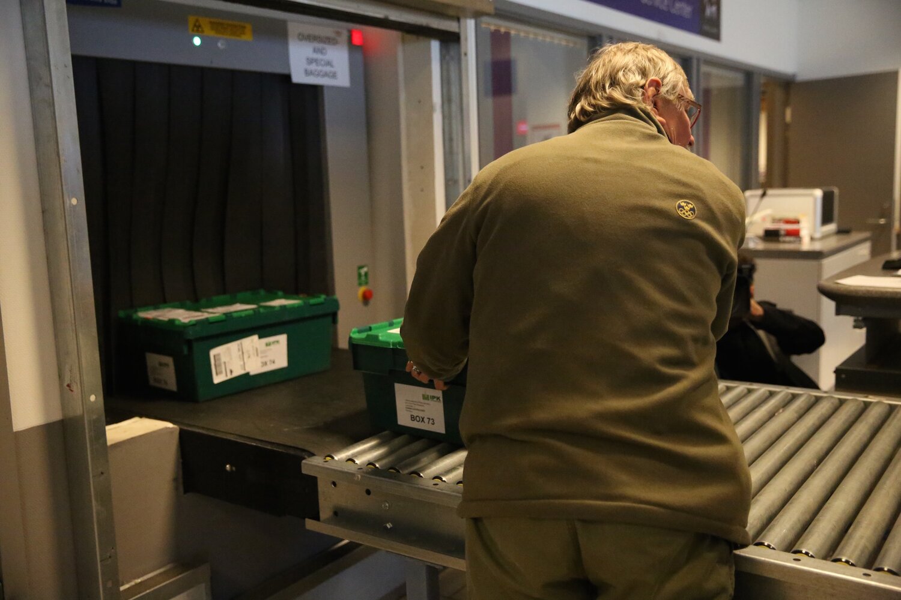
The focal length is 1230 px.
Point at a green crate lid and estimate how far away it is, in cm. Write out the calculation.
Pixel: (229, 311)
Endpoints: (121, 318), (337, 304)
Apparent size = √((337 − 121)² + (318 − 304)²) = 216 px
True size ≈ 65.4 cm
Depth = focal length × true size ÷ apparent size = 1230 × 65.4 ÷ 216 = 372.4 cm
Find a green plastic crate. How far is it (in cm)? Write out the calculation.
Pixel: (224, 342)
Endpoints: (122, 357), (333, 326)
Apparent size = √((333 − 122)² + (357 − 326)²) = 213 px
True size ≈ 63.8 cm
Depth = focal length × true size ÷ apparent size = 1230 × 63.8 ÷ 213 = 368.4 cm
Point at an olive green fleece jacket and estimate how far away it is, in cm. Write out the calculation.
Pixel: (588, 332)
Endpoints: (570, 134), (610, 519)
Apparent size = √((610 − 570)² + (519 − 134)²) = 387 px
True size ≈ 78.7 cm
Depth = focal length × true size ÷ apparent size = 1230 × 78.7 ÷ 387 = 250.1 cm
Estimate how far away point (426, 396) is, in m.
3.11
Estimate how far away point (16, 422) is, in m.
2.94
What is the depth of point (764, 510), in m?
2.69
